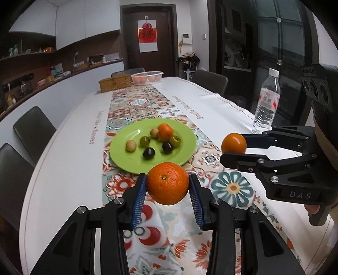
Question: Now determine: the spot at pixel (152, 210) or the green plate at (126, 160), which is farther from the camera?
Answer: the green plate at (126, 160)

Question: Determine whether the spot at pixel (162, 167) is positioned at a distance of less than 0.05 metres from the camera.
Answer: no

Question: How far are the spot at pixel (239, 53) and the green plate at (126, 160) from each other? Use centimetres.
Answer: ~316.3 centimetres

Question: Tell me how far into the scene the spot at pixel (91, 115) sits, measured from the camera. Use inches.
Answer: ~21.0 inches

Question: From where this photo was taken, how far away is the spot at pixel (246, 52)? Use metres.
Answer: ~2.037 metres

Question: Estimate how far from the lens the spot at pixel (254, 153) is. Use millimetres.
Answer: ~290 millimetres

